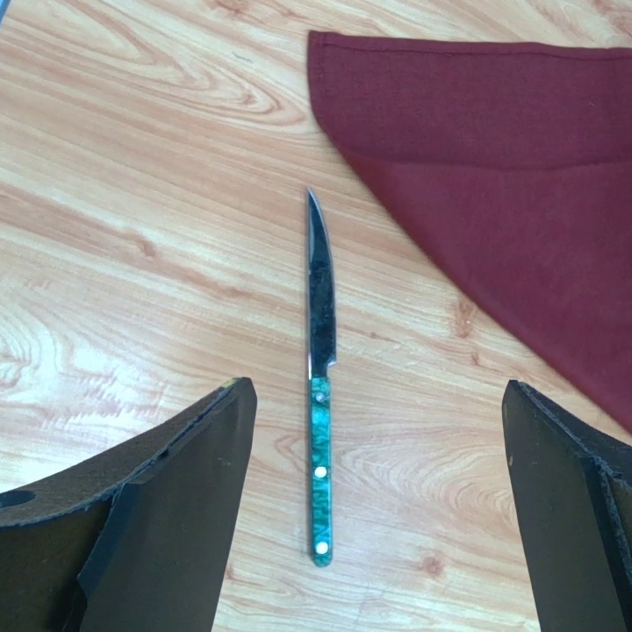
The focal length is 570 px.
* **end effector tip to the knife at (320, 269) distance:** 0.23 metres
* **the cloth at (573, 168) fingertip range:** 0.35 metres
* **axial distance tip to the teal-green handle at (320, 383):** 0.12 metres
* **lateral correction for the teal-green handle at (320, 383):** left
